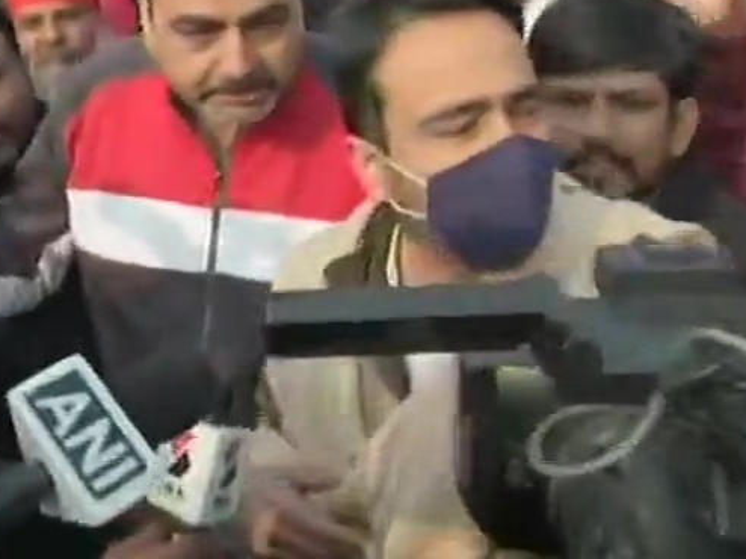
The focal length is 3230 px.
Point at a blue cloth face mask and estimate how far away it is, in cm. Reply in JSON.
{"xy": [494, 203], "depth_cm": 302.0}
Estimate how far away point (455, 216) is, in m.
3.068
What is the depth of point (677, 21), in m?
4.301
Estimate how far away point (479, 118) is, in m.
3.702
